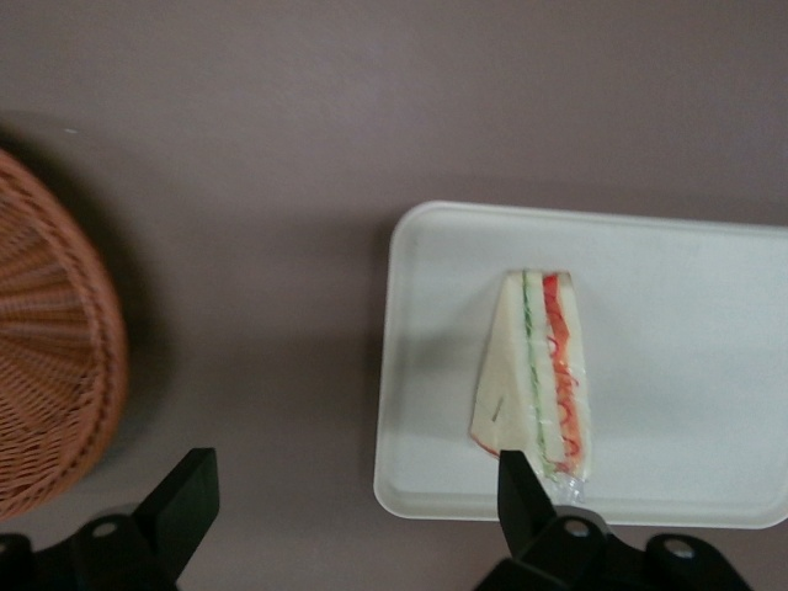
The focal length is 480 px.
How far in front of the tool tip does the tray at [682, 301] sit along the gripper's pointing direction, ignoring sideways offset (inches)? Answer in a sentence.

The approach depth from the fingertips to the tray at [682, 301] is about 8.3 in.

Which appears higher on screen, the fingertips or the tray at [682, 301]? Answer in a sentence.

In the 2D image, the tray at [682, 301] appears higher than the fingertips.

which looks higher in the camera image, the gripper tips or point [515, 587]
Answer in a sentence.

In the camera image, the gripper tips appear higher than point [515, 587].

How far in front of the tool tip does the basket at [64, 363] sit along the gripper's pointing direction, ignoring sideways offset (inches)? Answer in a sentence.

The approach depth from the fingertips to the basket at [64, 363] is about 7.2 in.

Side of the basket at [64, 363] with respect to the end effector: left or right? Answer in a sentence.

With respect to the fingers, the basket at [64, 363] is located on the left.

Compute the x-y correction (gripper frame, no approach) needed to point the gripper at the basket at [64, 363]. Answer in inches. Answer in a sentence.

Aligning the claw with the basket at [64, 363] in the gripper's frame takes 9.1 in to the left and 0.9 in down.

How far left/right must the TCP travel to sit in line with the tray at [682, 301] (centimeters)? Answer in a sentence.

To line the gripper up with the tray at [682, 301], it needs to move 23.6 cm to the right.

